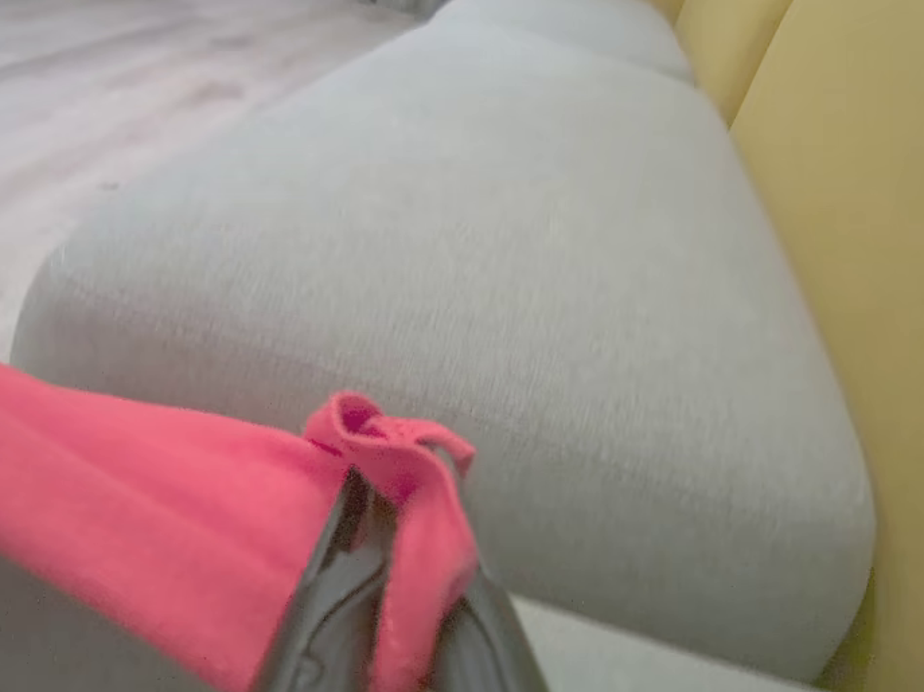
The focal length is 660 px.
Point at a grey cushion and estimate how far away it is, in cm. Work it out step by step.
Location: (467, 243)
Edges: (196, 154), (859, 453)
Span in pixels = √((859 − 196)² + (453 − 154)²) = 727 px
Physical span ≈ 50.1 cm
Distance = focal length × physical span / span in pixels = 660 × 50.1 / 727 = 45.5 cm
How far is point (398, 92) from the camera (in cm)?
69.2
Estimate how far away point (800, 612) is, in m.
0.373
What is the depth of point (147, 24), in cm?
204.2
